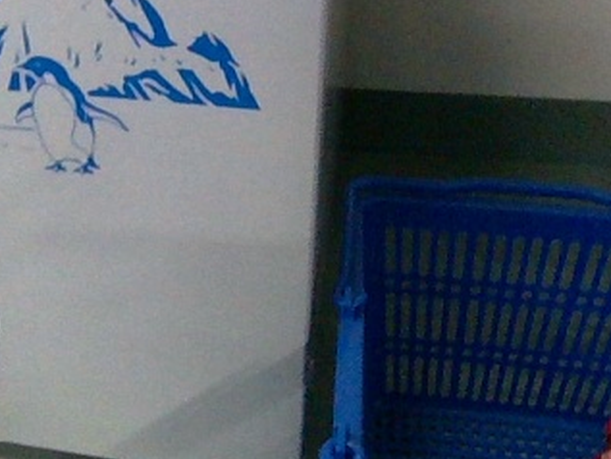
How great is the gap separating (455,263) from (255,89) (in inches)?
11.93

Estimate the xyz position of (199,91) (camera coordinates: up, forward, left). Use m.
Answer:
(0.087, 0.477, 0.067)

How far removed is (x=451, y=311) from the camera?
737 mm

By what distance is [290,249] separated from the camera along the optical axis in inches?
21.99

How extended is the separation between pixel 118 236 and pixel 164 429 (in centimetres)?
21.4

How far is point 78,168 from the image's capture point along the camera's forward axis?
1.689ft

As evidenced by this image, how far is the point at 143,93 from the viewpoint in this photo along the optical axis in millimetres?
479

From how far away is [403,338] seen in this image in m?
0.75

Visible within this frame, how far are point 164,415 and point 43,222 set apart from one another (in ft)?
0.71

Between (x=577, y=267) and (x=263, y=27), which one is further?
(x=577, y=267)

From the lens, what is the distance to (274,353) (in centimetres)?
63.4

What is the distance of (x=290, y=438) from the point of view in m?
0.70

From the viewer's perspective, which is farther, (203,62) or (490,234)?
(490,234)

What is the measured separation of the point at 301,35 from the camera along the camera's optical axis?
1.495 ft

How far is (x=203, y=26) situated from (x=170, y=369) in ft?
0.99

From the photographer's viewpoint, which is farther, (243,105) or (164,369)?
(164,369)

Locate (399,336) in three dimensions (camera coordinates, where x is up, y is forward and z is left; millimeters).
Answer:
(-99, 748, -87)
